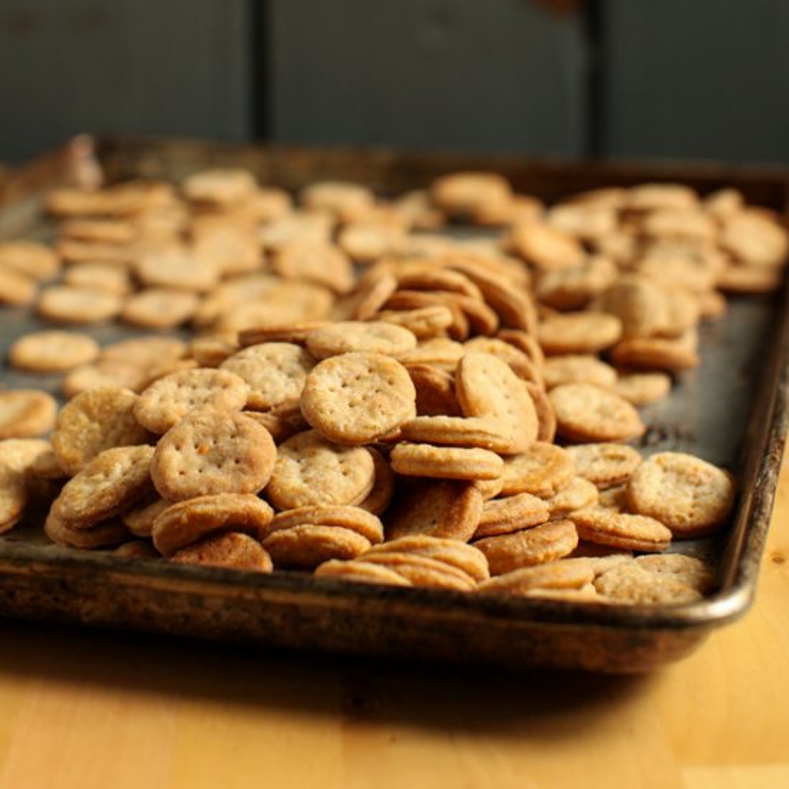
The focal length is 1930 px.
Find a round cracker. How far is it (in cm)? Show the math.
Pixel: (213, 456)
Opposite edges: (151, 466), (274, 445)
Span in pixels = √((274 - 151)² + (466 - 445)²) = 125 px
Physical span ≈ 3.2 cm
Distance from the camera = focal length · physical span / span in pixels = 1930 · 3.2 / 125 = 49.4 cm
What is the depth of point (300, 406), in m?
0.513
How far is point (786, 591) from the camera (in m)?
0.505
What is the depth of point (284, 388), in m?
0.532
